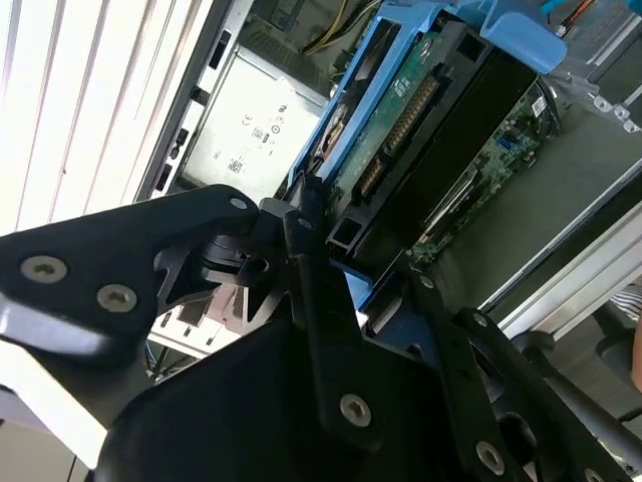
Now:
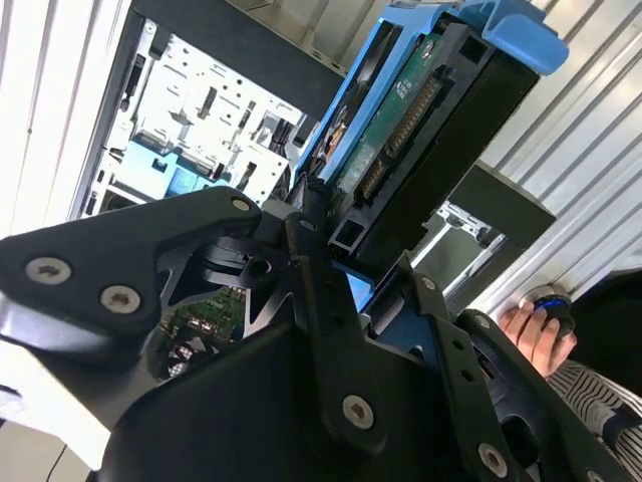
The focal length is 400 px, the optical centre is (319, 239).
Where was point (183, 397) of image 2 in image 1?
on the gripper
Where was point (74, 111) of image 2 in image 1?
out of view
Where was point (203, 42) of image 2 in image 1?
out of view
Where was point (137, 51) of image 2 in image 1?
out of view
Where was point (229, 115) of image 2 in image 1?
out of view
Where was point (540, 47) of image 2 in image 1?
moved
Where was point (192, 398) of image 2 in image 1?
on the gripper
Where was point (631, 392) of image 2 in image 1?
out of view
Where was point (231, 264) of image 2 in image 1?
moved
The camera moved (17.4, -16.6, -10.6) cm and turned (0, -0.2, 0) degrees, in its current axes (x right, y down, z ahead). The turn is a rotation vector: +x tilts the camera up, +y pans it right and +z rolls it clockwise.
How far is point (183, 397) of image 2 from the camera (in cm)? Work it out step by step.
Same point in image 1: it moves with the camera, so can't triangulate
Depth: about 6.0 cm
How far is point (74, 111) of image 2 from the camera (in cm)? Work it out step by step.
Same point in image 1: out of view, so can't triangulate
Depth: about 46.5 cm
